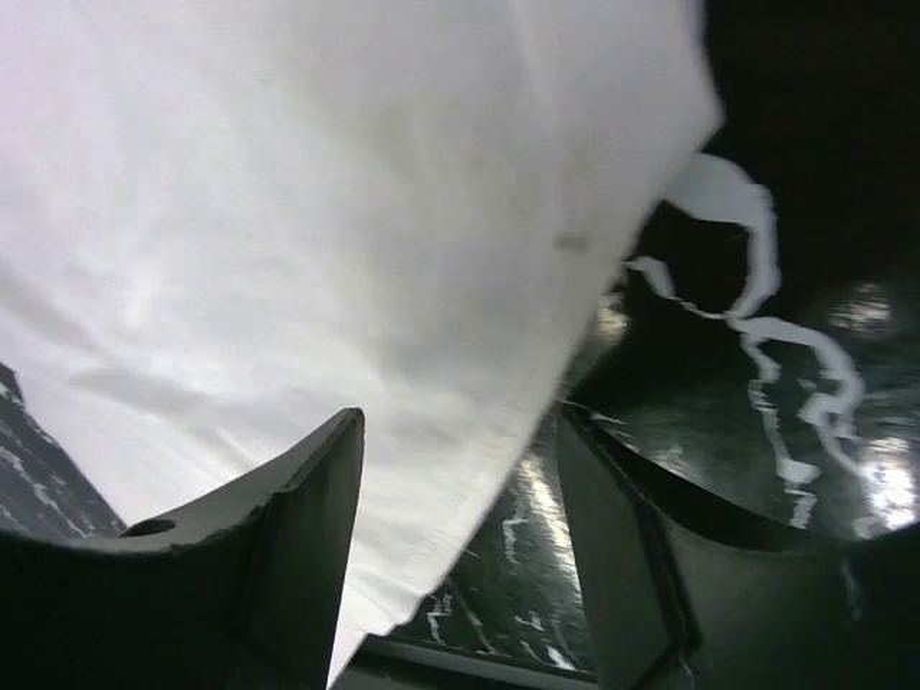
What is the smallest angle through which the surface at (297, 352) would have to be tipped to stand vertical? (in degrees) 90
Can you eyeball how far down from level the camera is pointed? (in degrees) 48
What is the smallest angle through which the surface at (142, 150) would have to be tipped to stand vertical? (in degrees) 90
